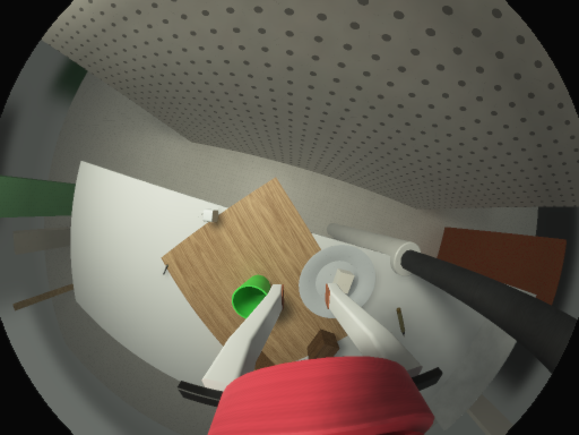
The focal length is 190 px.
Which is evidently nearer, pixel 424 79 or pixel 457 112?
pixel 424 79

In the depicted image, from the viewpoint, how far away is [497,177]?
358 millimetres

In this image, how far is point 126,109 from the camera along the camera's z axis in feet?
4.30

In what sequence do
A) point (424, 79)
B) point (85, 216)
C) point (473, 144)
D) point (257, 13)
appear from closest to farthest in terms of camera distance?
1. point (257, 13)
2. point (424, 79)
3. point (473, 144)
4. point (85, 216)

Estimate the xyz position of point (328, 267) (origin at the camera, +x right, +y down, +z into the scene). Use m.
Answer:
(0.090, 0.116, 0.422)

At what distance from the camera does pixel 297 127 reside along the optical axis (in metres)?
0.68

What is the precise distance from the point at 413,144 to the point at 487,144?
25.1 cm

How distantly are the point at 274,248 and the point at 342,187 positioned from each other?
101.8cm

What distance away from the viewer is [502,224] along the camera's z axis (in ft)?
4.26

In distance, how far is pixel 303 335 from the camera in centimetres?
43.1

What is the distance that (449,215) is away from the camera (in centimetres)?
130.7

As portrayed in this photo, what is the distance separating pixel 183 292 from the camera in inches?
16.98

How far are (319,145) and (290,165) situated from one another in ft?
1.74

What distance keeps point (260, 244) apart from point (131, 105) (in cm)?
226.9

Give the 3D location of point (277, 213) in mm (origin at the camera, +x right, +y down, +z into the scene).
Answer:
(-26, -9, 424)

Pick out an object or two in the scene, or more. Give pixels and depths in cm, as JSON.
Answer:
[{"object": "cup", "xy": [250, 295], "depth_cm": 41.1}, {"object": "marker", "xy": [400, 321], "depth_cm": 41.7}, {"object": "block", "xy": [344, 280], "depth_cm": 39.0}, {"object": "plug", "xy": [209, 215], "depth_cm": 38.9}, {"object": "plate", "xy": [327, 271], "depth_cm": 42.2}]

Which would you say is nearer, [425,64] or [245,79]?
[425,64]

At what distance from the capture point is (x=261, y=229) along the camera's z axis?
1.395 feet
